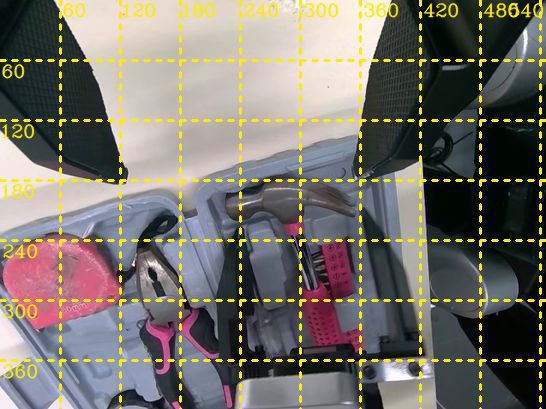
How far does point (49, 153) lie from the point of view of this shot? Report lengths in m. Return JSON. {"result_m": 0.069}
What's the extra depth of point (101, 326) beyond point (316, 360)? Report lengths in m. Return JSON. {"result_m": 0.061}
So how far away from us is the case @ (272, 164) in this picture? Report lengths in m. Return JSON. {"result_m": 0.192}
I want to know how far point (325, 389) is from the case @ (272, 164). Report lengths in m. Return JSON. {"result_m": 0.118}
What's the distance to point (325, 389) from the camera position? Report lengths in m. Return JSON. {"result_m": 0.112}
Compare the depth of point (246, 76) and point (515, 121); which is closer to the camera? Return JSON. {"result": "point (246, 76)"}
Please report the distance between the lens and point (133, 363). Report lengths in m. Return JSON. {"result_m": 0.232}
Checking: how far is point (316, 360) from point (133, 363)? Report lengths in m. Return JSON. {"result_m": 0.146}
